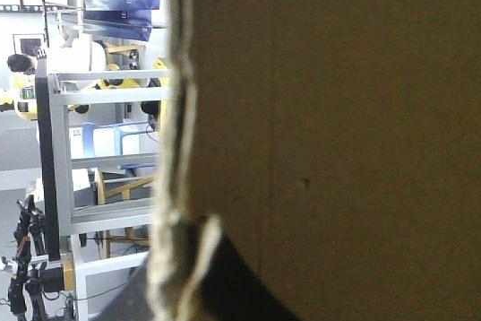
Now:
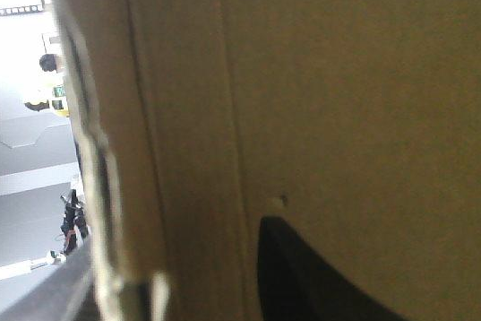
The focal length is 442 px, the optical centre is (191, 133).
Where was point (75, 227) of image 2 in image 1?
[29, 234]
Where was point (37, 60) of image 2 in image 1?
[5, 60]
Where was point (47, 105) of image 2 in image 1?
[11, 106]
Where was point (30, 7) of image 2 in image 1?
[4, 6]
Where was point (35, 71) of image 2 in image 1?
[2, 70]
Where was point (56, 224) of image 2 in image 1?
[9, 230]
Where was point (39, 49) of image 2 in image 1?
[8, 49]
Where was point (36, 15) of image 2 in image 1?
[10, 15]
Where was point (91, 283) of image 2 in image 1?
moved
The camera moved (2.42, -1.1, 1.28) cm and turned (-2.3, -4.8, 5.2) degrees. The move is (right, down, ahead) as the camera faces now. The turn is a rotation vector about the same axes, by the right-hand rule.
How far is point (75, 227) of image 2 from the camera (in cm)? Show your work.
In image 1: (29, 234)
Lens distortion: small
Without the rotation = (29, 234) rotated by (2.3, 4.8, -5.2) degrees = (80, 225)
Shift in x = 80 - 75 = 5 px, too small to triangulate
Depth ~ 217.5 cm
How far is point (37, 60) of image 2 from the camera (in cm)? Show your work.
In image 1: (5, 60)
Lens distortion: small
Without the rotation = (5, 60) rotated by (2.3, 4.8, -5.2) degrees = (40, 59)
Shift in x = 40 - 37 = 3 px, too small to triangulate
Depth ~ 390.5 cm
